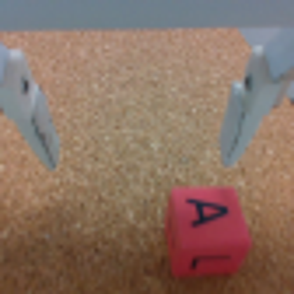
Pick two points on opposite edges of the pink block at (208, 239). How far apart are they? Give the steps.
True span ~ 4.2 cm
Endpoints: (208, 190), (208, 271)
Span in the image = 271 - 190 = 81 px
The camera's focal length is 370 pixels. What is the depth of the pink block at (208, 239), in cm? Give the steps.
Depth = focal length * true span / span in the image = 370 * 4.2 / 81 = 19.2 cm
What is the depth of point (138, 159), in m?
0.257
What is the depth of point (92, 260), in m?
0.203
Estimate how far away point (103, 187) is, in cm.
23.7
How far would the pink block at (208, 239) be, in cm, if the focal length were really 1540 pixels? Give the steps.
Depth = focal length * true span / span in the image = 1540 * 4.2 / 81 = 79.9 cm
